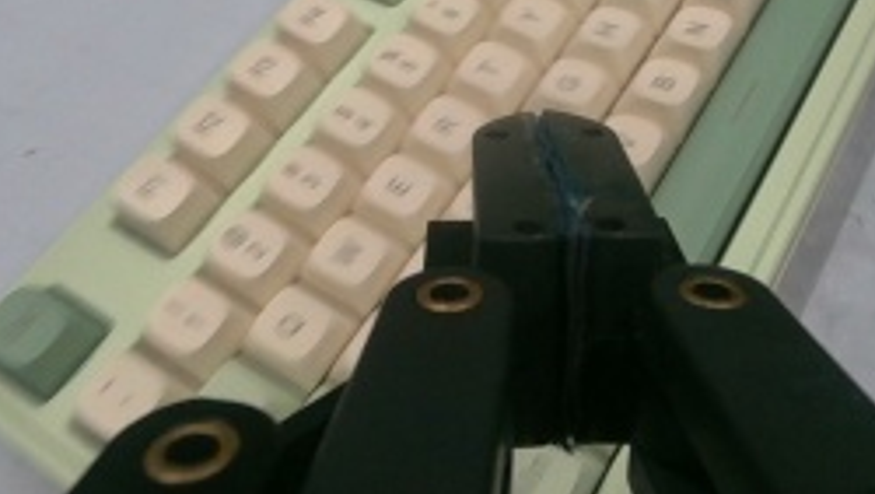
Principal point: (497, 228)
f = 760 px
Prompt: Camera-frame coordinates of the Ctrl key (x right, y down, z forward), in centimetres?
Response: (-9.1, 2.1, 15.0)

